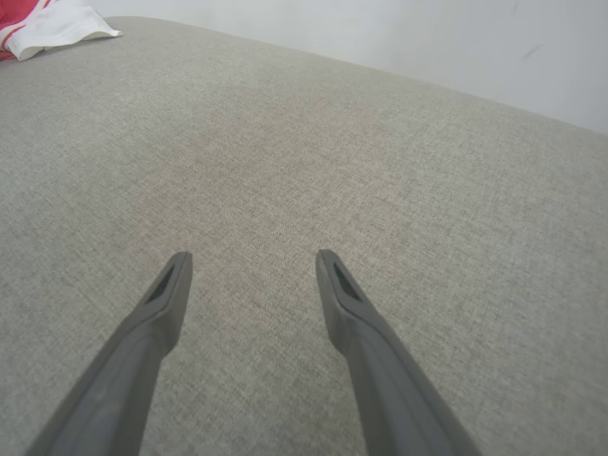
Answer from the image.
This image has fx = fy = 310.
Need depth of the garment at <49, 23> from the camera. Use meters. 0.309 m
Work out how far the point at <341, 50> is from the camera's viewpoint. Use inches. 18.5 in
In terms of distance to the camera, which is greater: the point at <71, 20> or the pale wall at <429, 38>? The pale wall at <429, 38>
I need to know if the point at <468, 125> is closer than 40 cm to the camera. Yes
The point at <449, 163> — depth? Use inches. 7.2 in
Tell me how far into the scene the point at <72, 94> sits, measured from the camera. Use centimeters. 22.9 cm
